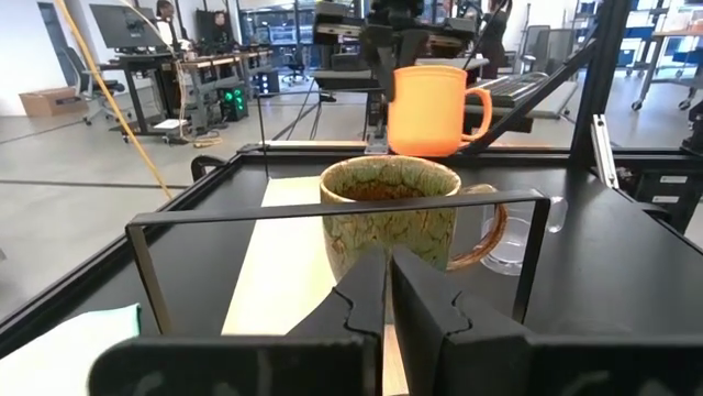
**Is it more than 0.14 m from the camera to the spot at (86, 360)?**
yes

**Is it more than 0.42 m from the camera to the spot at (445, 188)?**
no

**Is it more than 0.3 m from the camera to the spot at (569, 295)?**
yes

